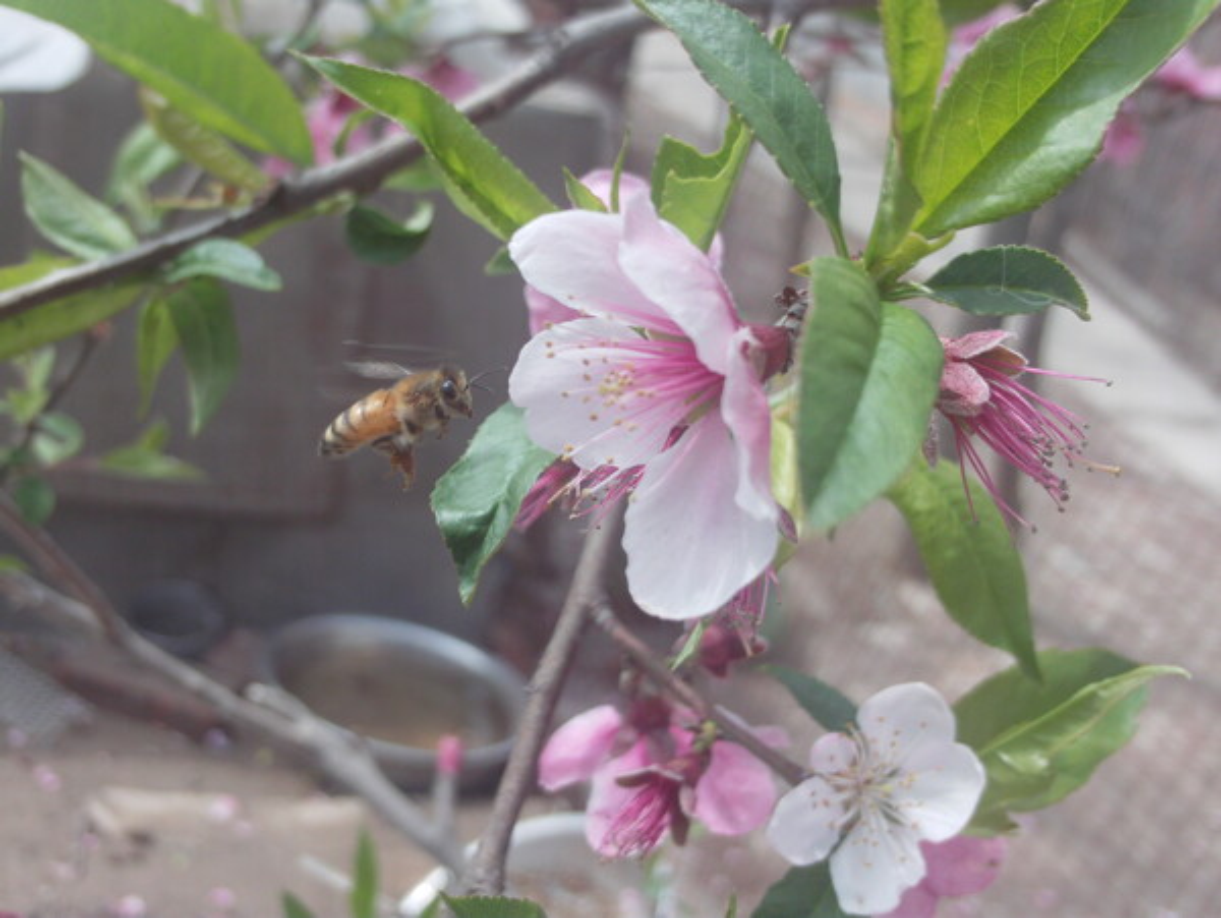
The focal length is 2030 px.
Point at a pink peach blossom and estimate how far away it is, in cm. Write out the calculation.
Pixel: (656, 399)
Opposite edges: (587, 212), (725, 599)
Size in the image = √((725 - 587)² + (599 - 212)²) = 411 px
True size ≈ 3.5 cm
Depth = focal length · true size / size in the image = 2030 · 3.5 / 411 = 17.3 cm
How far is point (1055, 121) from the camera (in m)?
0.178
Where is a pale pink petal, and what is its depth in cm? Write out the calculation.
Pixel: (688, 518)
Opposite edges: (682, 617), (709, 414)
Size in the image = √((709 - 682)² + (617 - 414)²) = 205 px
True size ≈ 1.7 cm
Depth = focal length · true size / size in the image = 2030 · 1.7 / 205 = 16.8 cm
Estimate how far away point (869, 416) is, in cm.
15.2
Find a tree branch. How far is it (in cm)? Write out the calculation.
Pixel: (540, 711)
Opposite edges: (479, 894), (617, 511)
Size in the image = √((617 - 479)² + (894 - 511)²) = 407 px
True size ≈ 4.5 cm
Depth = focal length · true size / size in the image = 2030 · 4.5 / 407 = 22.4 cm
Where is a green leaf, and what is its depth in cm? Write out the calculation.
Pixel: (859, 391)
Opposite edges: (849, 515), (867, 275)
Size in the image = √((867 - 849)² + (515 - 275)²) = 241 px
True size ≈ 1.8 cm
Depth = focal length · true size / size in the image = 2030 · 1.8 / 241 = 15.2 cm
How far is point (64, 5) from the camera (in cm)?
22.2
